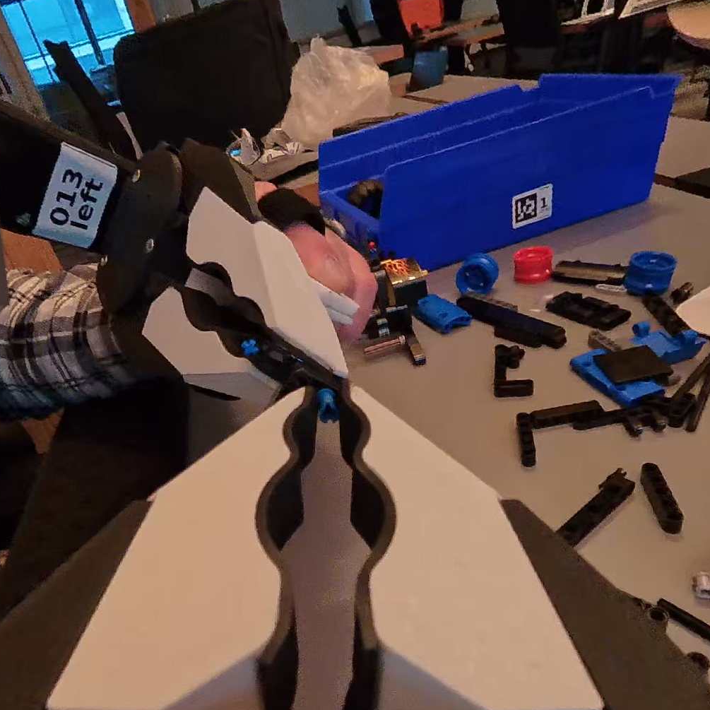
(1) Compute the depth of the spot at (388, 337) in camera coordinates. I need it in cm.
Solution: Roughly 44.8 centimeters
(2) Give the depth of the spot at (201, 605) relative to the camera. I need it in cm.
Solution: Roughly 7.0 centimeters
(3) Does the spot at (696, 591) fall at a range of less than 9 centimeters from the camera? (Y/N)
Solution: N
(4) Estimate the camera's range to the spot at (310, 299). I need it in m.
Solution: Roughly 0.188 meters
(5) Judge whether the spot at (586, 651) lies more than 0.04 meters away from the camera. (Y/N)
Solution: Y
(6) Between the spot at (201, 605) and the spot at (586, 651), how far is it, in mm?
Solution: Roughly 49 millimeters
